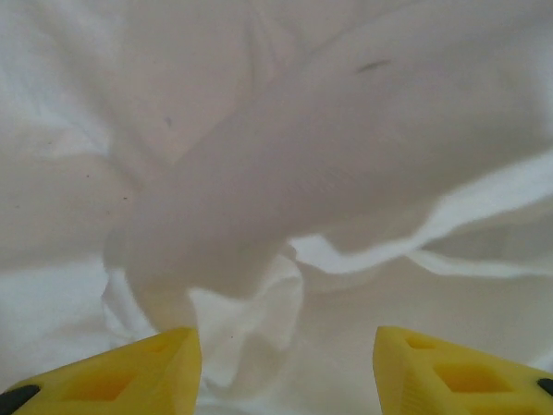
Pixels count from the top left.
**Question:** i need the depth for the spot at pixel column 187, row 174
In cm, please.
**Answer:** ~20.2 cm

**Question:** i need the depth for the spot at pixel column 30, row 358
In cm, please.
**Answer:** ~16.7 cm

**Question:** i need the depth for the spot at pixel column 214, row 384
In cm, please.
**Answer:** ~17.1 cm

